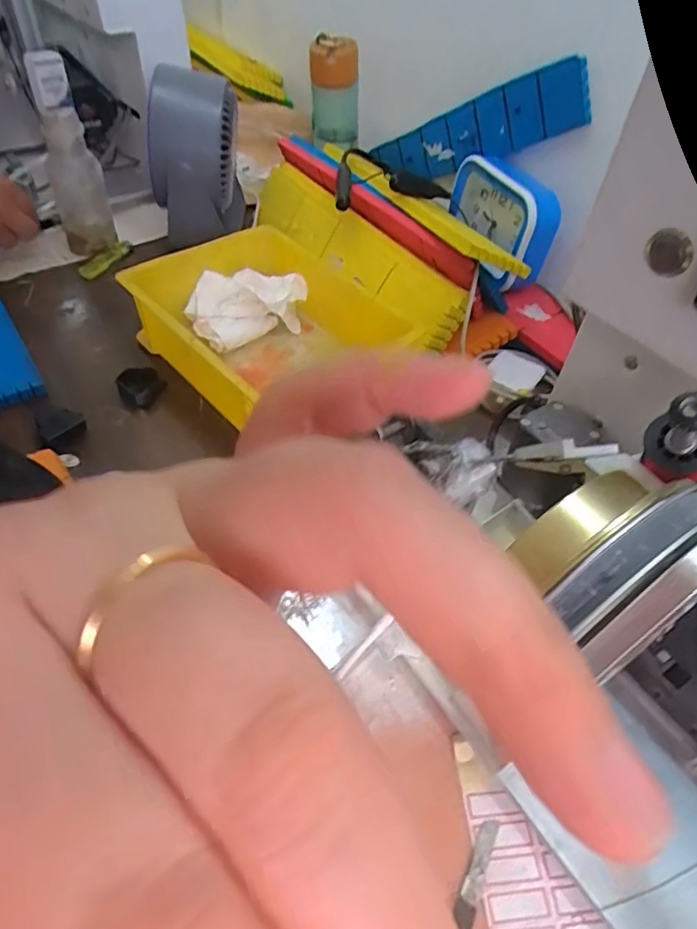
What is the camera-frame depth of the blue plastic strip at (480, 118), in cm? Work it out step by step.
Edges: (374, 156), (588, 71)
Physical span parallel to the image plane ~ 26.3 cm
Apparent span = sqrt((588 - 374)**2 + (156 - 71)**2) = 230 px
Focal length ~ 560 px
Depth = focal length * physical span / apparent span = 560 * 26.3 / 230 = 64.0 cm
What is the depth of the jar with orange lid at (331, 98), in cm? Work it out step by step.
Edges: (334, 35), (334, 144)
Physical span parallel to the image plane ~ 13.6 cm
Apparent span = 144 - 35 = 109 px
Depth = focal length * physical span / apparent span = 560 * 13.6 / 109 = 69.9 cm
